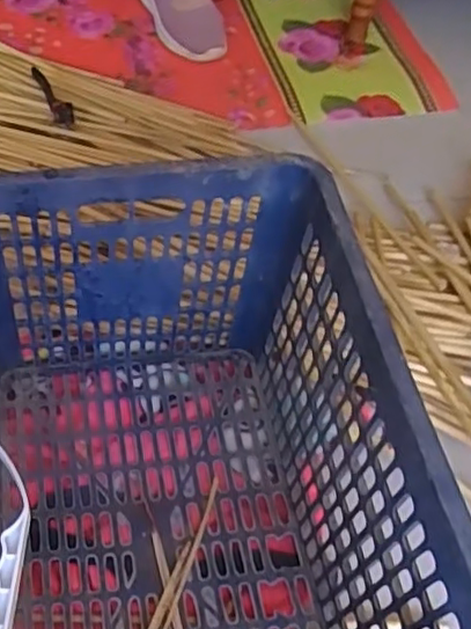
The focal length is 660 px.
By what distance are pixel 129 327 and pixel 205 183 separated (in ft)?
0.72

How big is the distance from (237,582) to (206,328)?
29.3 cm

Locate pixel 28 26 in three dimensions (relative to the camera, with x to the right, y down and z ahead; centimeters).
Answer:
(-37.4, -50.3, 120.8)

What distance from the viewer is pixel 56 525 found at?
0.64m

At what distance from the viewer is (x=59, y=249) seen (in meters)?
0.62

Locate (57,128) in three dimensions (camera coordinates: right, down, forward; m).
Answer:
(-0.263, -0.265, 0.974)

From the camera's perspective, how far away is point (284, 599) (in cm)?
62.9

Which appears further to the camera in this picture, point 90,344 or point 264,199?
point 90,344

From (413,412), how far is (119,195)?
305mm

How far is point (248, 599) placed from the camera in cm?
62.6

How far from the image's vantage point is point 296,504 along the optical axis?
2.249 feet

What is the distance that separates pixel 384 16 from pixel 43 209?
88.1 centimetres

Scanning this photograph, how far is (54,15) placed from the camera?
48.60 inches

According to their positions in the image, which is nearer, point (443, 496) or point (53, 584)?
point (443, 496)

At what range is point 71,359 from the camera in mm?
764

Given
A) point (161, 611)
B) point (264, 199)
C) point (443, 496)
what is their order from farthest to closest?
point (264, 199) > point (161, 611) > point (443, 496)

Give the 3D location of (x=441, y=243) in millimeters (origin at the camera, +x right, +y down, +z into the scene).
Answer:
(271, -87, 991)

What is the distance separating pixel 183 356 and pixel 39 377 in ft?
0.57

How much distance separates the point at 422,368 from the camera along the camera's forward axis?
798 millimetres

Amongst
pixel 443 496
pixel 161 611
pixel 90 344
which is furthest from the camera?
pixel 90 344

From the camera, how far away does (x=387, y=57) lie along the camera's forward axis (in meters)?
1.26

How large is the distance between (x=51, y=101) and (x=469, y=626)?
3.004 feet

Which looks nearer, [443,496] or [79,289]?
[443,496]
